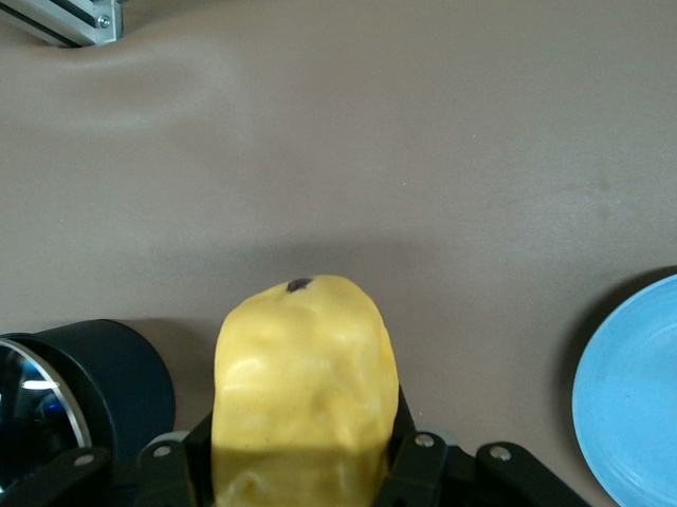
What's the range from the camera to the surface at 443,375? (in m)
Answer:
0.331 m
Which is more close to camera, the potato at pixel 305,380 or the surface at 330,101?
Answer:
the potato at pixel 305,380
Please report the distance between the lens and the pot at pixel 116,380. (in m)
Answer:
0.320 m
Tell me how far it is between the pot at pixel 116,380 and the potato at pixel 305,380. (in m)
Answer:
0.276 m
Quick one: depth of the surface at 293,289? (in m)
Answer:
0.129 m
